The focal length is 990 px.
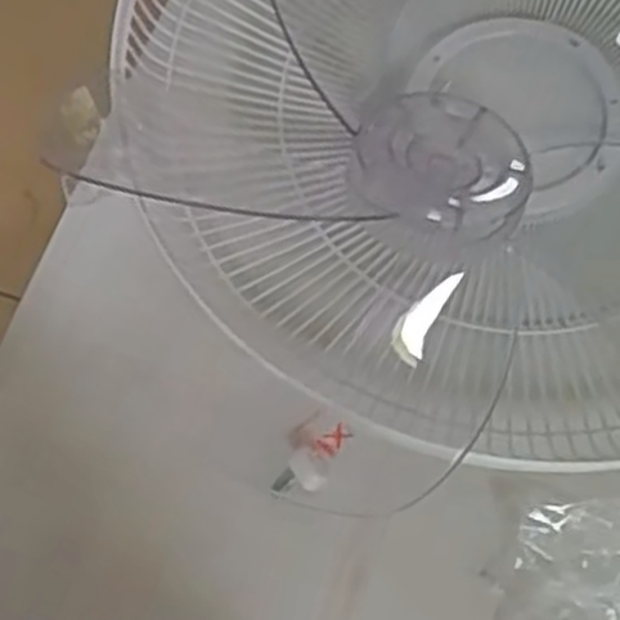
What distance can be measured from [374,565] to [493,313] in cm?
15.9

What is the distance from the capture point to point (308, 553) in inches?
20.57

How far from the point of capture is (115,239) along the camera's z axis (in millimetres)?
528

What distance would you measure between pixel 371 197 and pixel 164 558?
0.234 meters

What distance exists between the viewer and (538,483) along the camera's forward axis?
0.500m

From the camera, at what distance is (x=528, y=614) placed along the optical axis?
0.490m

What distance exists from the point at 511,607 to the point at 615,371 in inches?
5.56

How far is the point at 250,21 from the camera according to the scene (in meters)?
0.568

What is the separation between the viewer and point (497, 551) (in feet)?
1.637

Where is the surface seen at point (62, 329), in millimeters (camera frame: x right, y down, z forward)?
(-136, 12, 550)

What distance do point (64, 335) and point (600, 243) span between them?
1.011 feet

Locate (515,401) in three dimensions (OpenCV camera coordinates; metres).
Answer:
(0.110, 0.050, 0.528)

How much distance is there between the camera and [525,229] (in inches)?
22.90

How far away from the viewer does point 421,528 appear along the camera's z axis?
1.682 ft

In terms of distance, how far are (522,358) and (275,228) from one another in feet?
0.510

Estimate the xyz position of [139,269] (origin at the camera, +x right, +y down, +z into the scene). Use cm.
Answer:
(-9.1, -2.1, 53.4)

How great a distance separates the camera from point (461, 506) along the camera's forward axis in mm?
507
